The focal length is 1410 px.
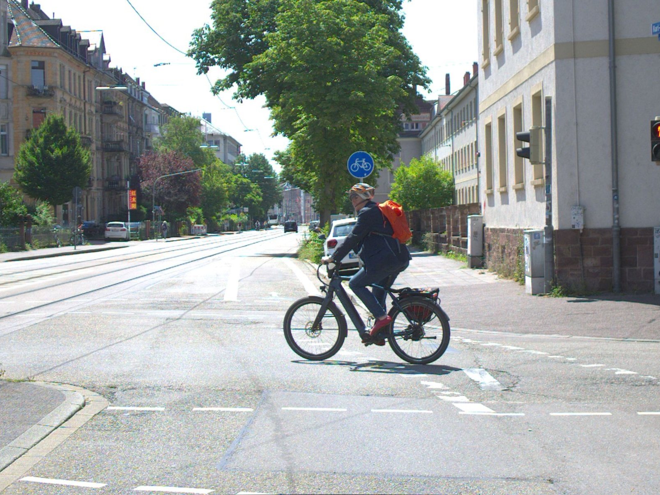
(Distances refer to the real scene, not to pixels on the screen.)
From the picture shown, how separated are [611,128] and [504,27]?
9442mm

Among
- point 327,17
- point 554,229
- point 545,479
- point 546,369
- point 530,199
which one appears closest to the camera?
point 545,479

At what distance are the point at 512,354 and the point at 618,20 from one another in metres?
9.09

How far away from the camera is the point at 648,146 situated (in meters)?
22.8

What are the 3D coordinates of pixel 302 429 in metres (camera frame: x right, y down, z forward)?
(-0.20, 1.32, 10.33)

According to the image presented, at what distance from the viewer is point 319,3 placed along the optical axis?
5131cm

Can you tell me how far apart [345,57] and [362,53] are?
52.4 inches

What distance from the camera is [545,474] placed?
8.70 metres

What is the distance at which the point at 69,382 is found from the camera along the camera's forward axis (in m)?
12.7

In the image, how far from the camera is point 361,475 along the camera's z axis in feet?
28.2

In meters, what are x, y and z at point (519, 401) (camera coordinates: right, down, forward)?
(1.63, 1.32, 12.19)

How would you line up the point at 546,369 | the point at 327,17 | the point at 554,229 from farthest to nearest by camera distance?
the point at 327,17 → the point at 554,229 → the point at 546,369

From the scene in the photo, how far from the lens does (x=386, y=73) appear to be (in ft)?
167

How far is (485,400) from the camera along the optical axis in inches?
481

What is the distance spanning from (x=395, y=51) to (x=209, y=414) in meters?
43.0

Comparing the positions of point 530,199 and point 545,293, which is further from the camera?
point 530,199

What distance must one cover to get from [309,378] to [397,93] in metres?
45.7

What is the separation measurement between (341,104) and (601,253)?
28.9 metres

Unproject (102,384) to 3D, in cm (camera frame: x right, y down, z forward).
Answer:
(-203, 121, 1260)

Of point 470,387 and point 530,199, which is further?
point 530,199

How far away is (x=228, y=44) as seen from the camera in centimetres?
6079

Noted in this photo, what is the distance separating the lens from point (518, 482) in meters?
8.50

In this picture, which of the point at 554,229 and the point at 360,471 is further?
the point at 554,229
